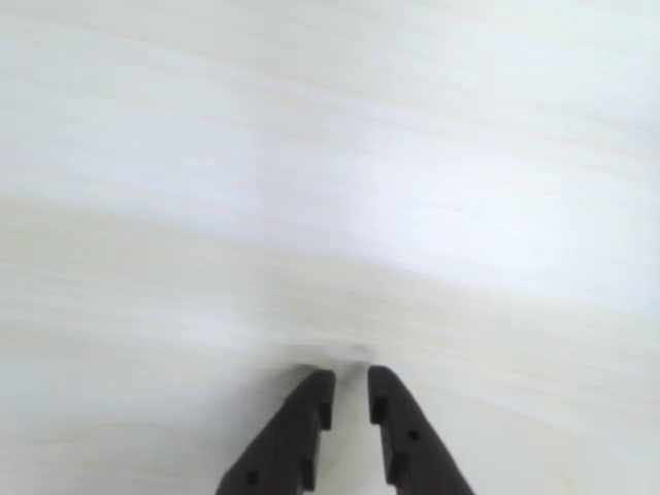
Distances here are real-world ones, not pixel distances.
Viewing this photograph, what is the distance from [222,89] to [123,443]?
0.413 feet

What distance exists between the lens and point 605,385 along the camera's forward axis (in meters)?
0.130

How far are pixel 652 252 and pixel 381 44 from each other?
0.124 meters

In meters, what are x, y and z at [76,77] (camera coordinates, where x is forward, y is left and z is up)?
(0.122, 0.077, 0.066)

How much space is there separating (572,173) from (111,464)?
0.190 m

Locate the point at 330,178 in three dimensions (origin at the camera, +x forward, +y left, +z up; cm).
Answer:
(12.6, -1.0, 3.2)

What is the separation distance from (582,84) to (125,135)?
0.163 metres

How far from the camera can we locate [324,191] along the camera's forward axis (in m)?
0.126

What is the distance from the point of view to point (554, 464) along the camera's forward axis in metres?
0.130

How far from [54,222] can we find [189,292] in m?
0.051

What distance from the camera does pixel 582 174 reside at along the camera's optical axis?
0.129m

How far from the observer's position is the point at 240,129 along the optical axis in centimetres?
12.5

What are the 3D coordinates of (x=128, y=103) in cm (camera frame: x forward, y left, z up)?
(12.3, 5.9, 5.7)

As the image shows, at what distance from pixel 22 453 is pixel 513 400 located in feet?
0.564

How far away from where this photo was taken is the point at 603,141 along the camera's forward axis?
0.129 m

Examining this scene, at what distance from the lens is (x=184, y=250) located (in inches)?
4.85

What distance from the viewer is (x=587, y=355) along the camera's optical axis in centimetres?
13.0

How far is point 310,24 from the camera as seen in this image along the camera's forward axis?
4.81 inches
